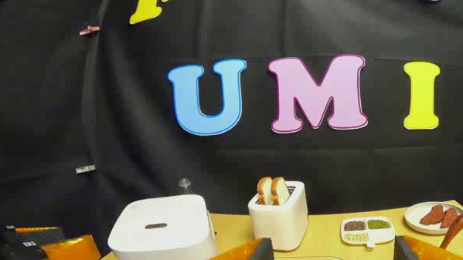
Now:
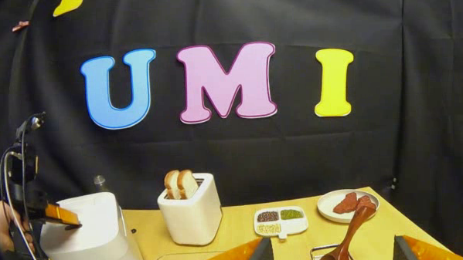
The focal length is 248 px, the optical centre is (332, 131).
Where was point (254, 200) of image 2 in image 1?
[342, 210]
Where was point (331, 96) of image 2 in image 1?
[420, 108]
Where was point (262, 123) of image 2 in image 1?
[353, 134]
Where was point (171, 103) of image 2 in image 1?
[262, 112]
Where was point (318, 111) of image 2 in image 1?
[407, 124]
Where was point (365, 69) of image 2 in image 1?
[452, 82]
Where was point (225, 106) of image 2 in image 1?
[317, 116]
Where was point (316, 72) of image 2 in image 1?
[405, 85]
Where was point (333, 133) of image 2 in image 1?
[421, 145]
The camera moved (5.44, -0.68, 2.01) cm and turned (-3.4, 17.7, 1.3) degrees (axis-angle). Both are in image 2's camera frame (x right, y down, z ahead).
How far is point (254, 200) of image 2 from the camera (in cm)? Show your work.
In image 1: (342, 210)
Lens distortion: too large to triangulate
Depth ~ 92.6 cm
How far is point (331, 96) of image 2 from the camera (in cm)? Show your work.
In image 1: (420, 108)
Lens distortion: too large to triangulate
Depth ~ 101.6 cm
